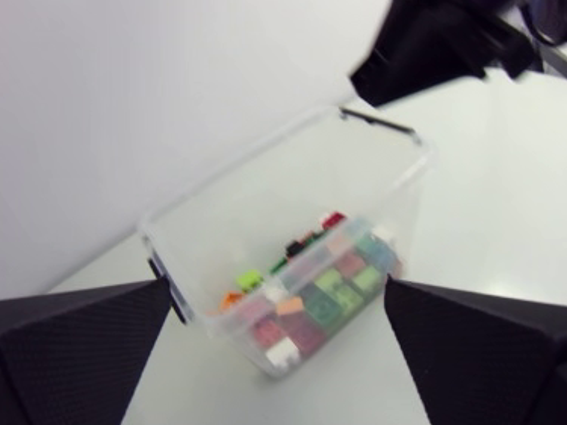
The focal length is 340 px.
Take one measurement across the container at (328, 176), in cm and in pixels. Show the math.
Real size ≈ 23.0 cm
Opposite edges: (251, 149), (357, 314)
Size in pixels = √((357 − 251)² + (314 − 149)²) = 196 px
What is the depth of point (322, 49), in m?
0.745
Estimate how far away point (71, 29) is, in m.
0.446
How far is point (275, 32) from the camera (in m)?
0.663
